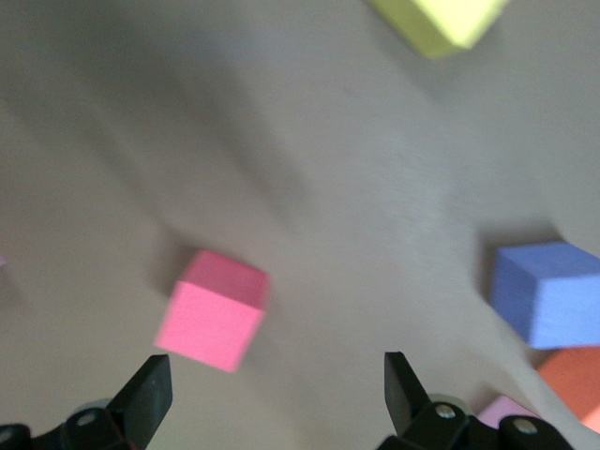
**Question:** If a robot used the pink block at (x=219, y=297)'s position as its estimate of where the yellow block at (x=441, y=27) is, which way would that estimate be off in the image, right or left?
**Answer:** Left

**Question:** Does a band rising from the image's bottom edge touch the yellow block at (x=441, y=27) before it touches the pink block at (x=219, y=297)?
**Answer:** No

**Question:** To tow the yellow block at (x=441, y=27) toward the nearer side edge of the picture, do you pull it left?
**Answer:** No

